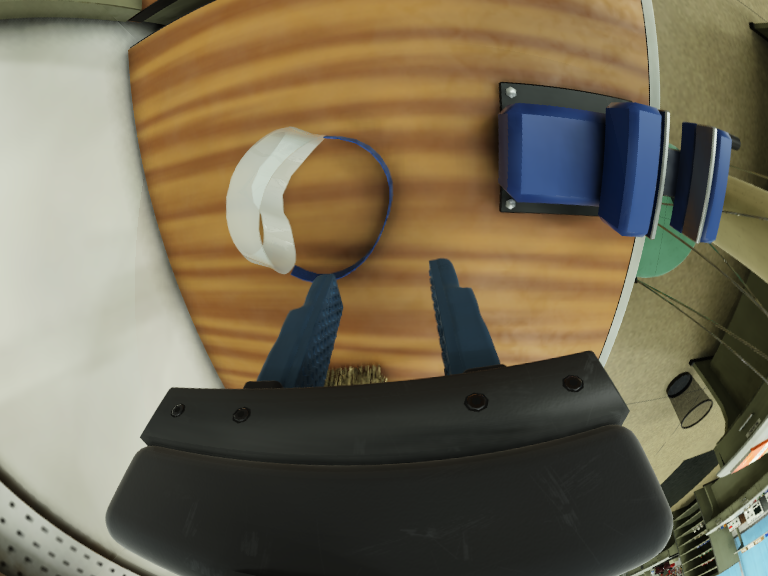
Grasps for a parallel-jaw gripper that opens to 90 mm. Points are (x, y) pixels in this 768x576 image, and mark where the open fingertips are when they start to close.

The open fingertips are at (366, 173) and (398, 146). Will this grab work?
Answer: Yes

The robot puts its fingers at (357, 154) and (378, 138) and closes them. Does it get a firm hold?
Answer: Yes

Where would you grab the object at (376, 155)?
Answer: [[374, 169], [395, 157]]

